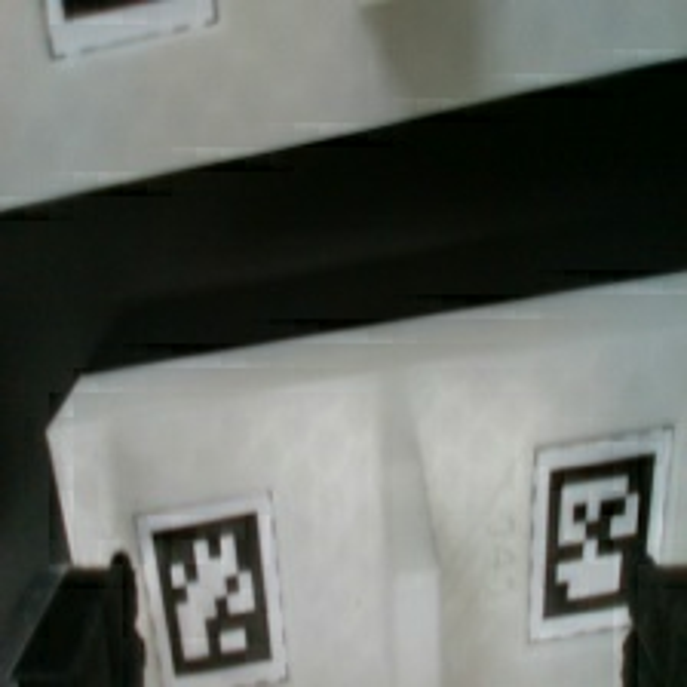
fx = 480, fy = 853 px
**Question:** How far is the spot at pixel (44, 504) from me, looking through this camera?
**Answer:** Approx. 0.103 metres.

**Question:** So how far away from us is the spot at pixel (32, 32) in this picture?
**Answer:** Approx. 0.072 metres.

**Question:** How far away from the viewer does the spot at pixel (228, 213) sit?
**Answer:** Approx. 0.091 metres.

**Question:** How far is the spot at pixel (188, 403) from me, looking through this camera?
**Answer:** Approx. 0.086 metres.

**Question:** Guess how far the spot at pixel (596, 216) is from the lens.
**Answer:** Approx. 0.092 metres.

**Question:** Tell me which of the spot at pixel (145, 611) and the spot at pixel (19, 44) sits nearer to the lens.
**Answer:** The spot at pixel (19, 44).

